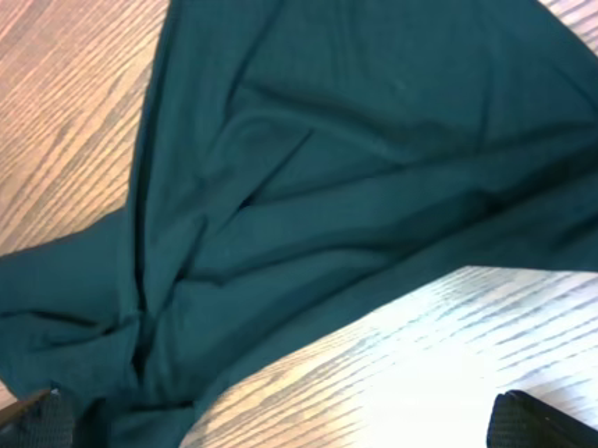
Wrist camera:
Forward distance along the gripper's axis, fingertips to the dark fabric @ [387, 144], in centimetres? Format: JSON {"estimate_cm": 24.0}
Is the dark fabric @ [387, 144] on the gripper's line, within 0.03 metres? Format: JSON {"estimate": false}
